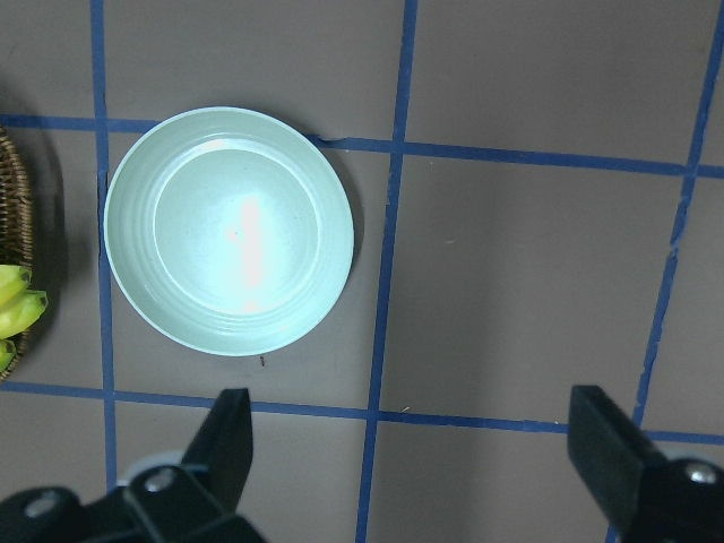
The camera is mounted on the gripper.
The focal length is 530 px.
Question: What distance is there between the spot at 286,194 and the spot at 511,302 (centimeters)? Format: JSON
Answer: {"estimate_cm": 21.1}

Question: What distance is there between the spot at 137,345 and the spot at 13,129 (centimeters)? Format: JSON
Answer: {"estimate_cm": 20.3}

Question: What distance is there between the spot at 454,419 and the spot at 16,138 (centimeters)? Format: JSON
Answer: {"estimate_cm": 44.1}

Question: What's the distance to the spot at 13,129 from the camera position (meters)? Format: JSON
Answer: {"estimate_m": 0.426}

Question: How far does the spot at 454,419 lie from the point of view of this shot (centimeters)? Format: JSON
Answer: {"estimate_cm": 48.1}

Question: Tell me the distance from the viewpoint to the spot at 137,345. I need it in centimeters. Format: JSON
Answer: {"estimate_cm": 46.7}

